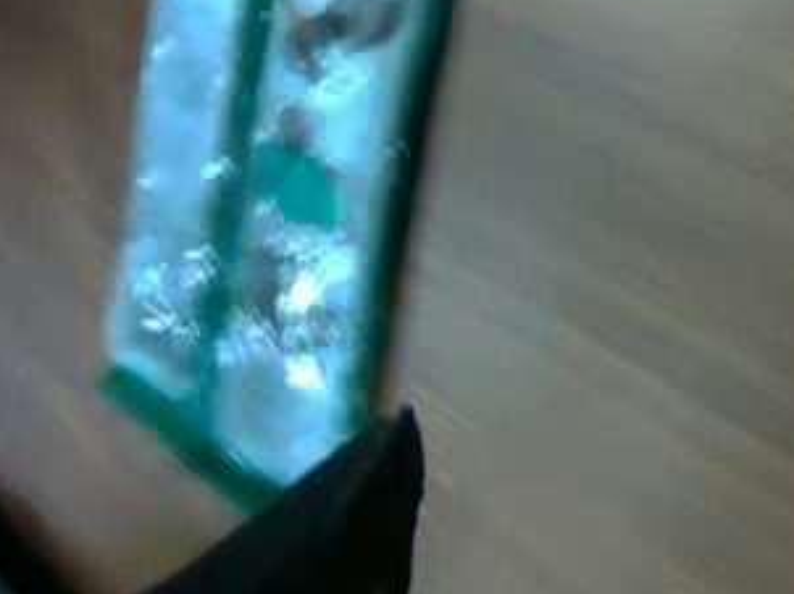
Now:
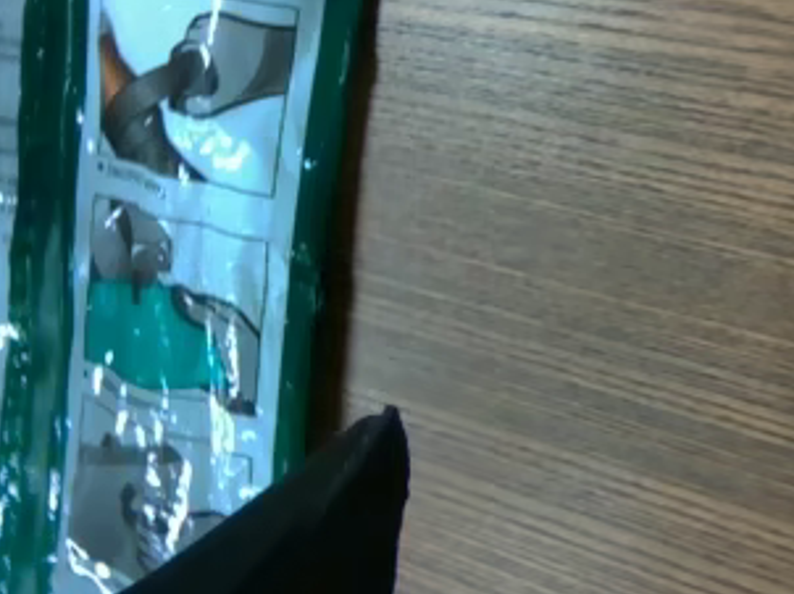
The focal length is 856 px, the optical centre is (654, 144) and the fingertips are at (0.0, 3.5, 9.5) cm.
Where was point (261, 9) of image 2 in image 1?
out of view
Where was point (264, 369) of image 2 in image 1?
[362, 219]
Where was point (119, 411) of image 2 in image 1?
[277, 229]
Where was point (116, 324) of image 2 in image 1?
[278, 176]
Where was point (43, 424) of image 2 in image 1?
[232, 227]
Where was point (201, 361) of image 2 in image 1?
[326, 207]
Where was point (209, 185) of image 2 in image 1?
[341, 96]
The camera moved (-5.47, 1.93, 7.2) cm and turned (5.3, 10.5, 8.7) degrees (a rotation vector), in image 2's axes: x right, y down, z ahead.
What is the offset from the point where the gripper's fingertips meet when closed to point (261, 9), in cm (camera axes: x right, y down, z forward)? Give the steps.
Same point in image 1: out of view, so can't triangulate
Estimated depth ≈ 17.1 cm
Right of the camera = (x - centre x) * depth / focal length = (261 - 654) * 17.1 / 856 = -7.9 cm
Down from the camera = (y - centre y) * depth / focal length = (9 - 144) * 17.1 / 856 = -2.7 cm
From the fingertips = (right, down, depth) - fingertips = (-7.9, -2.7, 17.1) - (0.0, 3.5, 9.5) = (-7.9, -6.2, 7.6) cm
Between the fingers? no
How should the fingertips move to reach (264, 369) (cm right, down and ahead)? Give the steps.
Same point in image 1: (362, 219)
Lens distortion: small
With the camera's turn undone = (362, 219) rotated by (-5.3, -10.5, -8.7) degrees = (190, 370)
Shift in x = 190 - 264 = -74 px
Pixels from centre = 190 - 654 = -464 px
Depth = (focal length * move right - pixels from centre * move ahead) / shift = (856 * (-5.47) - (-464) * 7.2) / (-74) = (-4682.32 - (-3340.8)) / (-74) = -1341.52 / (-74) = 18.1 cm
Right of the camera = (x - centre x) * depth / focal length = (264 - 654) * 18.1 / 856 = -8.2 cm
Down from the camera = (y - centre y) * depth / focal length = (369 - 144) * 18.1 / 856 = 4.8 cm
From the fingertips = (right, down, depth) - fingertips = (-8.2, 4.8, 18.1) - (0.0, 3.5, 9.5) = (-8.2, 1.3, 8.6) cm
Between the fingers? no
